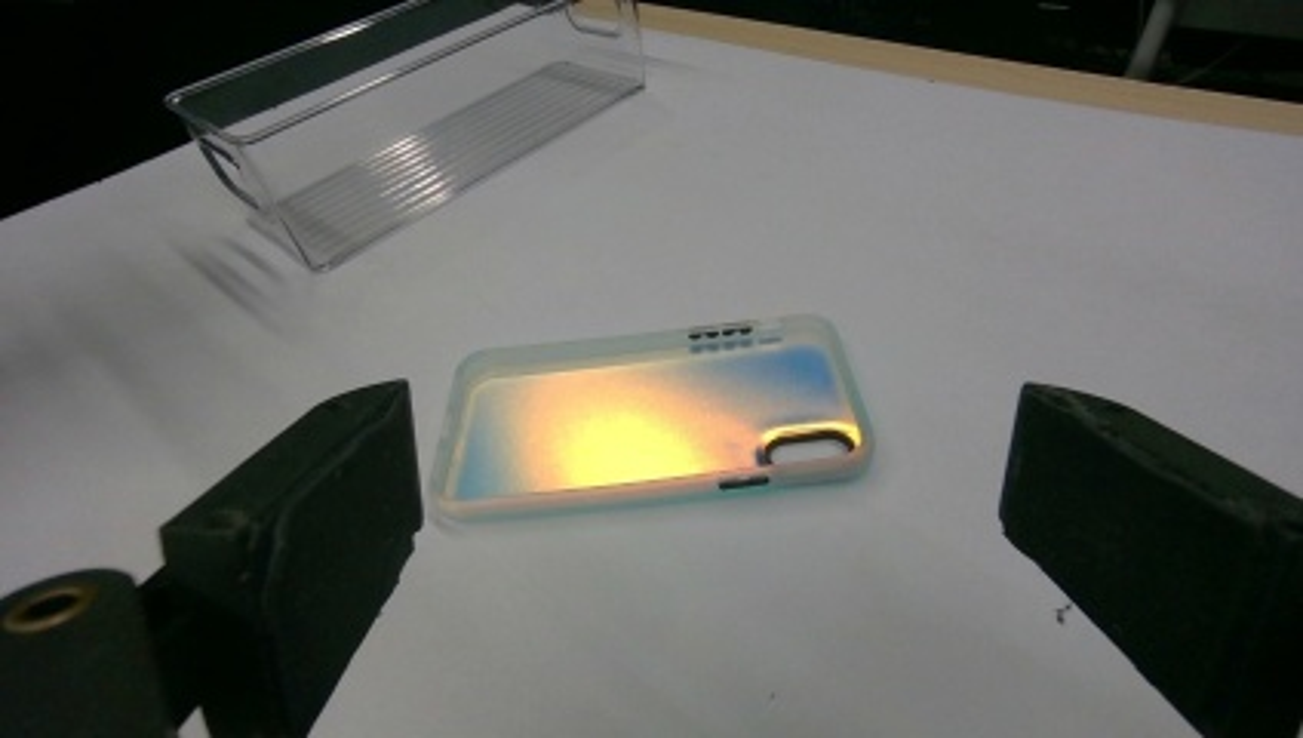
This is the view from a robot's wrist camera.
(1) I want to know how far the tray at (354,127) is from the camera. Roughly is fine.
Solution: From where the picture was taken, the tray at (354,127) is about 33 centimetres away.
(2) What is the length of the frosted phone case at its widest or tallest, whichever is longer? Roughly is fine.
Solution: The estimated length of the frosted phone case is 15 centimetres.
